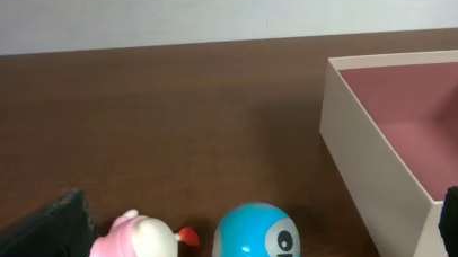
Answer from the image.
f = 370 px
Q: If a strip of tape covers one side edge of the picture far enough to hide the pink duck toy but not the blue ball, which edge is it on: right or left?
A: left
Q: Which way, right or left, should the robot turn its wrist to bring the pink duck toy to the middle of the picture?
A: left
